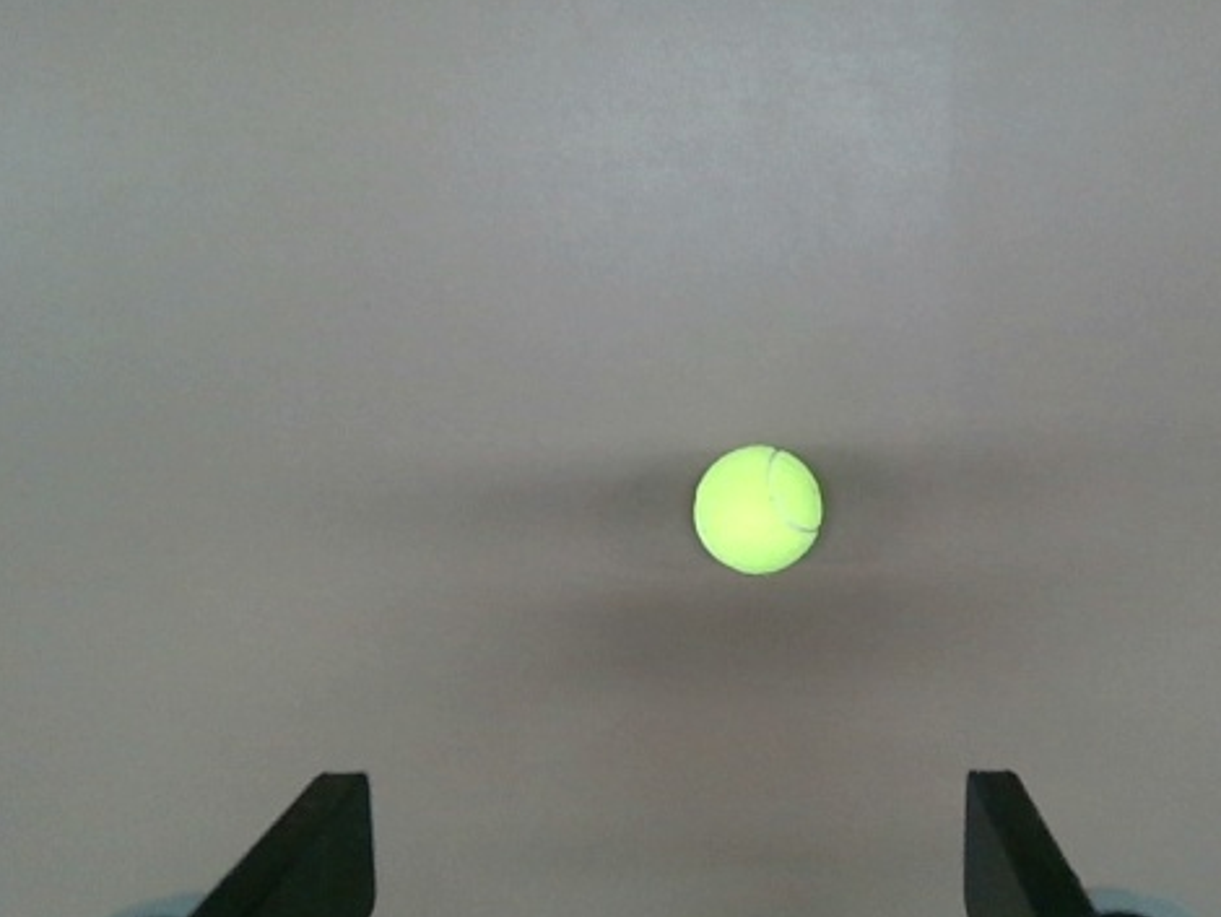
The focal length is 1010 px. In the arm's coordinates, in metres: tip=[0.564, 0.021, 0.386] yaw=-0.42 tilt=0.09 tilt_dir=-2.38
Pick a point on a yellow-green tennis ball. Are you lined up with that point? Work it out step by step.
Yellow-green tennis ball: pixel (759, 510)
Going straight down, the gripper lands at: (741, 404)
Gap right in the picture ≈ 0.010 m
Gap up in the picture ≈ -0.043 m
Picture right, in the arm's axes = (cos(yaw), sin(yaw)) = (cos(-0.42), sin(-0.42)) = (0.913, -0.408)
Picture up, in the arm's axes = (-sin(yaw), cos(yaw)) = (0.408, 0.913)
Move = gap right × picture right + gap up × picture up = 0.010 × (0.913, -0.408) + (-0.043) × (0.408, 0.913) = (-0.008, -0.043) m
New position = tip + move = (0.564, 0.021) + (-0.008, -0.043) = (0.556, -0.022) m
Distance to move = √((-0.008)² + (-0.043)²) = 0.044 m
Lined up (within 0.02 m)? 0.044 ≥ 0.02, so no
